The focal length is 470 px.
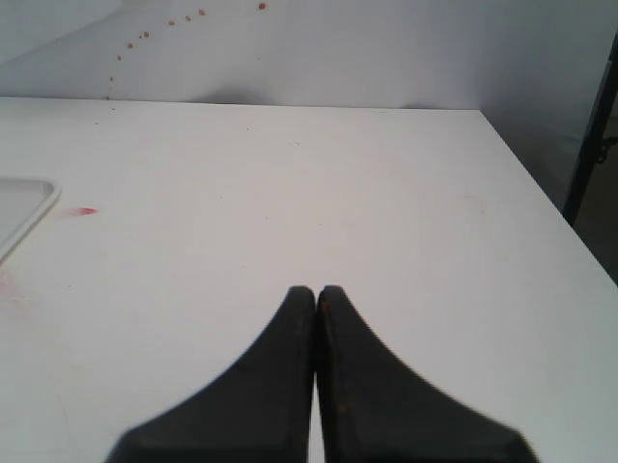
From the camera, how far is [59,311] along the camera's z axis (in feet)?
1.186

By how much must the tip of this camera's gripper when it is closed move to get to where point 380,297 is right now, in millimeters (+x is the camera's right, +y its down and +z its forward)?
(58, 36, 267)

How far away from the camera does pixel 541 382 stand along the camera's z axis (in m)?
0.324

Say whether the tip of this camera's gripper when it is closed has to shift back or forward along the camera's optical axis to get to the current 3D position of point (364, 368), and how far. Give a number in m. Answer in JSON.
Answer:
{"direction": "back", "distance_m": 0.042}

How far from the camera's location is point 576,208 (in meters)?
0.828

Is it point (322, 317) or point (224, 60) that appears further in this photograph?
point (224, 60)

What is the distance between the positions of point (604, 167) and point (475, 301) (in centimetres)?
55.5

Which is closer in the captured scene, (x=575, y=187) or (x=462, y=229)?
(x=462, y=229)

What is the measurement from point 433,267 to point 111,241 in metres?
0.290

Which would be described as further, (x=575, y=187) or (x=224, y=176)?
(x=575, y=187)

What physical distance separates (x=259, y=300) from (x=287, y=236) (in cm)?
8.9

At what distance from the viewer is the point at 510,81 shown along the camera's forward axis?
72.3cm

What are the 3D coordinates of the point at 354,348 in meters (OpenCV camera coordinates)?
(0.008, 0.024, 0.085)

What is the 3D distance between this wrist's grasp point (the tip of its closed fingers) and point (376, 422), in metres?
0.061

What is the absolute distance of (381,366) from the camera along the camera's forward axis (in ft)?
0.259

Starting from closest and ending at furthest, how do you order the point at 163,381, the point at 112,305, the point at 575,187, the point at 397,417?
the point at 397,417, the point at 163,381, the point at 112,305, the point at 575,187

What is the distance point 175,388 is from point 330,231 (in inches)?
8.19

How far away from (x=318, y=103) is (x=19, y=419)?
0.577m

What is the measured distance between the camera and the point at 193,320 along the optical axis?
358mm

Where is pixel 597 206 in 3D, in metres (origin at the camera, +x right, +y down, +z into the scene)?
(0.499, -0.009, 0.830)

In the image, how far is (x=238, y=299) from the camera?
0.379m

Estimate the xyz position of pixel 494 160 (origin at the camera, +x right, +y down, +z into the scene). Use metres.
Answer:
(0.237, -0.066, 0.607)

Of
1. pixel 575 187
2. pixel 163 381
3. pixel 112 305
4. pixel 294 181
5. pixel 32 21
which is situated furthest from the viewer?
pixel 575 187

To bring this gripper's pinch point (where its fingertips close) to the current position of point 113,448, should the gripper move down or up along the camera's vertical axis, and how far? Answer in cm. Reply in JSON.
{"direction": "down", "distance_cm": 10.1}

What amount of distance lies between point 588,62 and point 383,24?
1.000 feet

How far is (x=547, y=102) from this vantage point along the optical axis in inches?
28.96

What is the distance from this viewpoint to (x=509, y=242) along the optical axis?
46.0 cm
